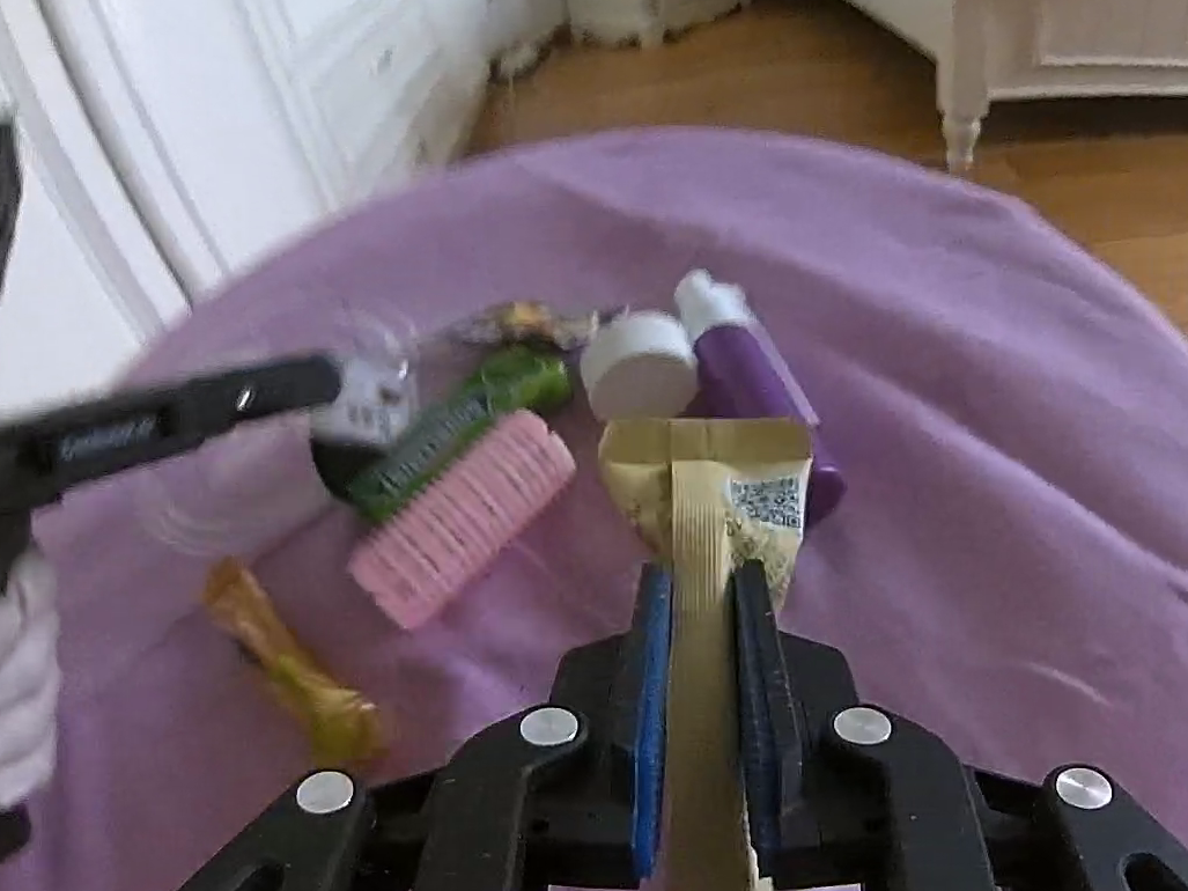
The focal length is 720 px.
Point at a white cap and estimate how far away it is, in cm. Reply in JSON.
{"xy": [637, 365], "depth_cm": 22.6}
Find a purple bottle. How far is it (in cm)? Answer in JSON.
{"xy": [746, 381], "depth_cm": 22.2}
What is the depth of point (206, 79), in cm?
62.8
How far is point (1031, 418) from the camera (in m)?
0.21
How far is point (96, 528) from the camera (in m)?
0.25
